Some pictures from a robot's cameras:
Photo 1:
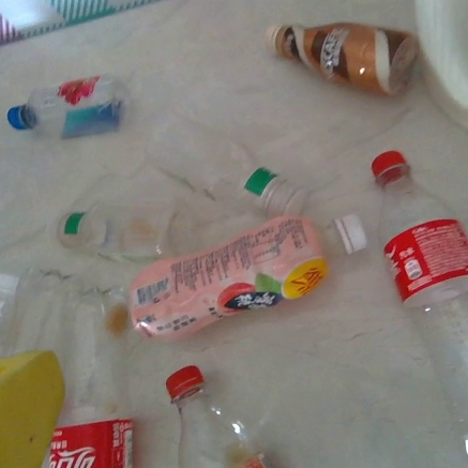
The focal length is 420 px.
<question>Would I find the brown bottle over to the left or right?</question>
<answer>Right.</answer>
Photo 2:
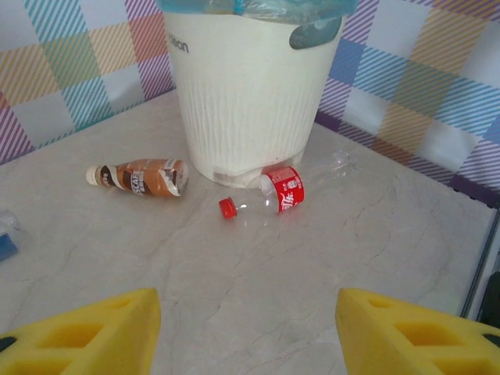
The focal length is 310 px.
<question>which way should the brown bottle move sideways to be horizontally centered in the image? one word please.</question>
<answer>Right.</answer>
